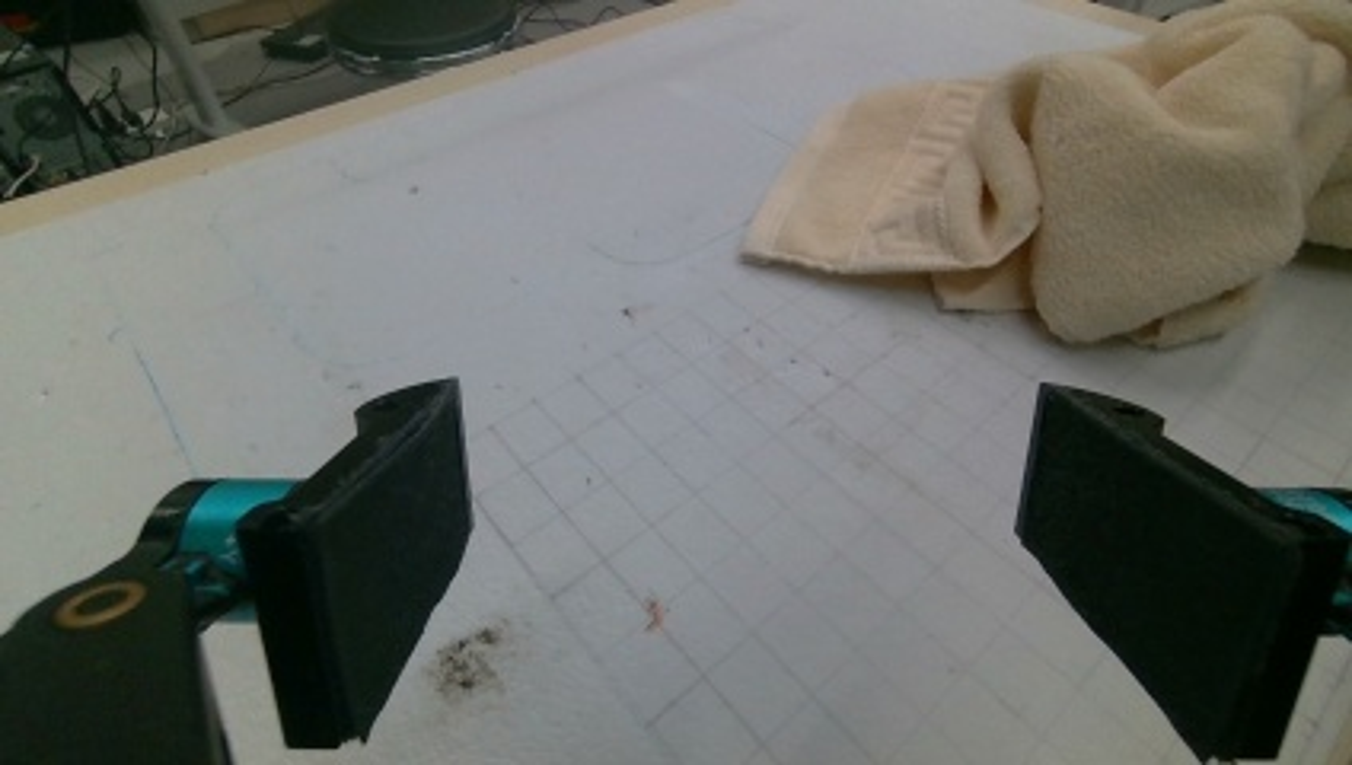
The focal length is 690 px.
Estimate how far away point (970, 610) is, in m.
0.207
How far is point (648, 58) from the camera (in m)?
0.504
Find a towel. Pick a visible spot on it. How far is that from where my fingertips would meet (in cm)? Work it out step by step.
Where the fingertips would meet: at (739, 421), depth ~ 11.2 cm
Towel: at (1101, 186), depth ~ 26.6 cm
Forward = object depth - fingertip depth = 26.6 - 11.2 = 15.4 cm
Right of the fingertips ~ 15.6 cm
Down from the fingertips ~ -8.2 cm
Total distance = sqrt(forward**2 + right**2 + down**2) = sqrt(15.4**2 + 15.6**2 + (-8.2)**2) = 23.4 cm
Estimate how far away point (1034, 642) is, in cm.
19.9
